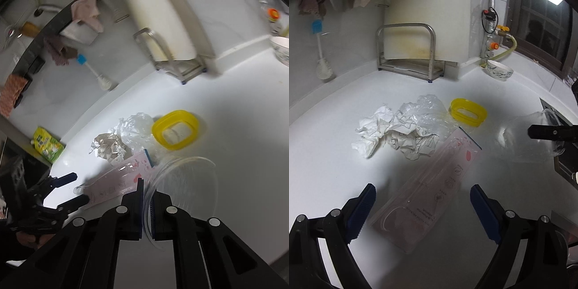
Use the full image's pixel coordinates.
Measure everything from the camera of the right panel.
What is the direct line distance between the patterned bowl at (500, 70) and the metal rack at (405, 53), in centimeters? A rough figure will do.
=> approx. 34 centimeters
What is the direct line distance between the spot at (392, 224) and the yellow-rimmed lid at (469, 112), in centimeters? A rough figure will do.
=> approx. 24 centimeters
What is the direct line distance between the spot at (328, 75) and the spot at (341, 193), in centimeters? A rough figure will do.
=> approx. 32 centimeters
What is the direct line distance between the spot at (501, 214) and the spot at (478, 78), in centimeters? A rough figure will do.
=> approx. 46 centimeters
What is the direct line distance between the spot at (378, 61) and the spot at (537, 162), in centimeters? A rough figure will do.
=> approx. 53 centimeters
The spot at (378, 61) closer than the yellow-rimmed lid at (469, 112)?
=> no
